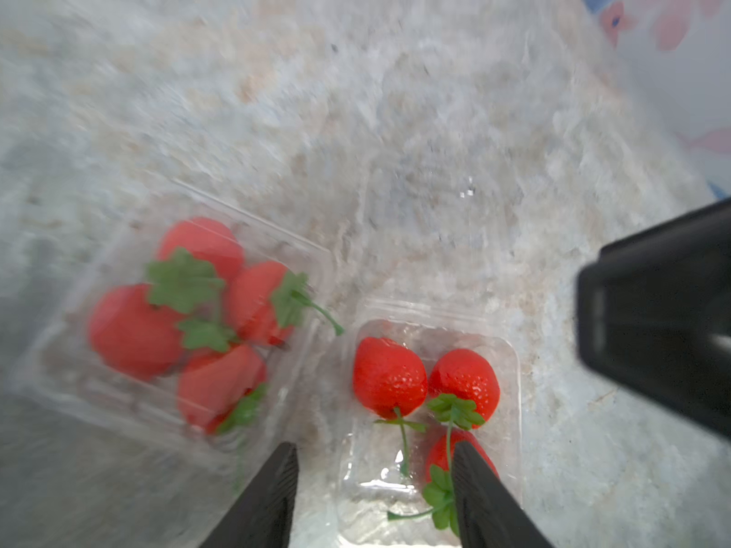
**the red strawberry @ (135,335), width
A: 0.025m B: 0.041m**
B

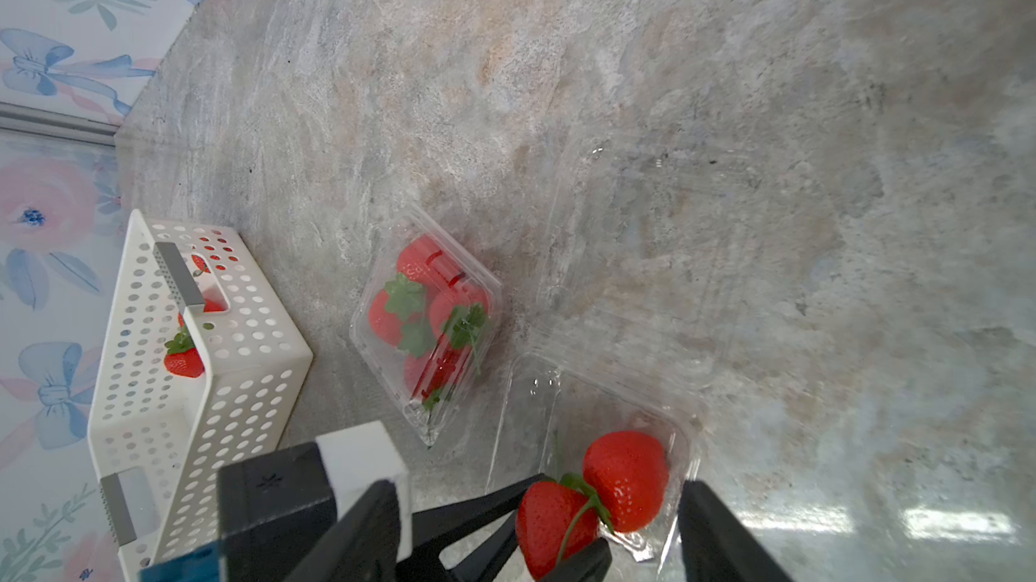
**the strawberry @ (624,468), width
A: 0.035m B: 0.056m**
A

